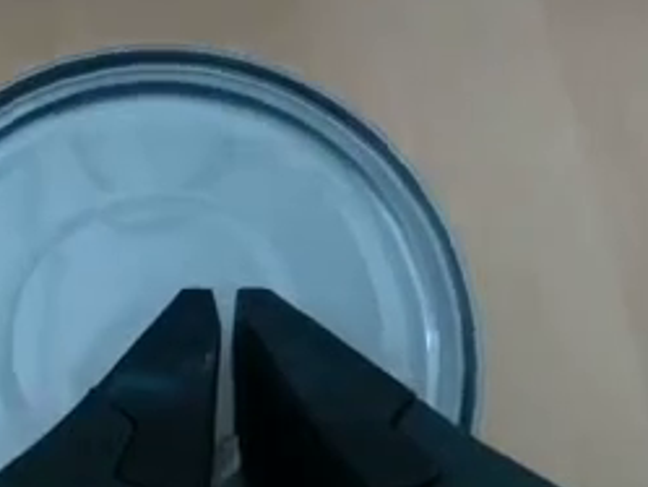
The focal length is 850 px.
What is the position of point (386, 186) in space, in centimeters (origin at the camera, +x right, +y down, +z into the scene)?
(0.8, -0.8, 12.7)

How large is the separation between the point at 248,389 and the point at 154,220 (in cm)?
3.6

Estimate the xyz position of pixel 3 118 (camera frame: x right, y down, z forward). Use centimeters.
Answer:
(-4.7, -1.8, 11.8)

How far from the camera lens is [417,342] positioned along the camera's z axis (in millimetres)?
124

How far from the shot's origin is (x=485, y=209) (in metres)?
0.151

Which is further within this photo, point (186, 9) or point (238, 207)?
point (186, 9)

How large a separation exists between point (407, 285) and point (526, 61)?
0.059 metres

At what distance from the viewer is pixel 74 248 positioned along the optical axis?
4.63 inches

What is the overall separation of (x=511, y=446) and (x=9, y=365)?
3.01 inches

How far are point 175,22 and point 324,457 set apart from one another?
0.347 feet

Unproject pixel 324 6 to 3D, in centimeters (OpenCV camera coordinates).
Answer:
(0.0, -4.5, 16.1)

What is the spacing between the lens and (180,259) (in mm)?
120

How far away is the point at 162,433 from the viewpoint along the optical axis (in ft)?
0.220

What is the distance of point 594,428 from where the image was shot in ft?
0.462

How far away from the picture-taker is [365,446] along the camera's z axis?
70 millimetres

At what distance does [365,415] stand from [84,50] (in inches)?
4.13

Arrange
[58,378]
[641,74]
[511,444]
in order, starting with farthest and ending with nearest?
[641,74] > [511,444] > [58,378]

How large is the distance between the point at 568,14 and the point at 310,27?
0.047 meters

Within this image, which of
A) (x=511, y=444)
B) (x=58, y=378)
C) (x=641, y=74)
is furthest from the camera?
(x=641, y=74)

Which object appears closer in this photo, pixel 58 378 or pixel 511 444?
pixel 58 378

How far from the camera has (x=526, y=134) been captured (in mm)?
156

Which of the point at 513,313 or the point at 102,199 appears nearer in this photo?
the point at 102,199

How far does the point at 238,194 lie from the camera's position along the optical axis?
0.123 meters
